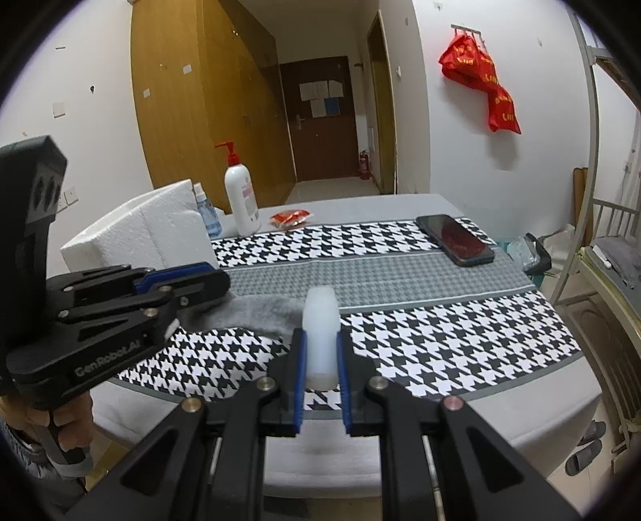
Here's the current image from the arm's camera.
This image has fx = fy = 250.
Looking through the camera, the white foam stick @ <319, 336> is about 129 mm away.
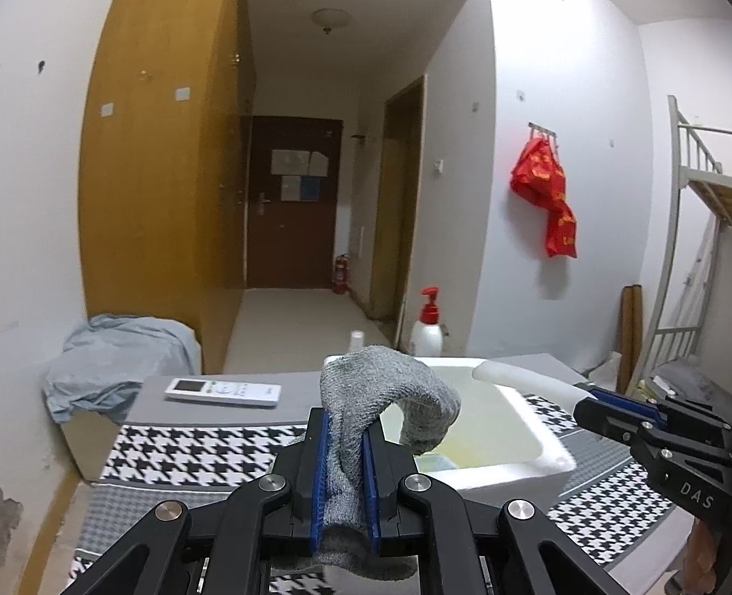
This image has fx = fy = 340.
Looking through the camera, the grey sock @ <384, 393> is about 115 mm away.
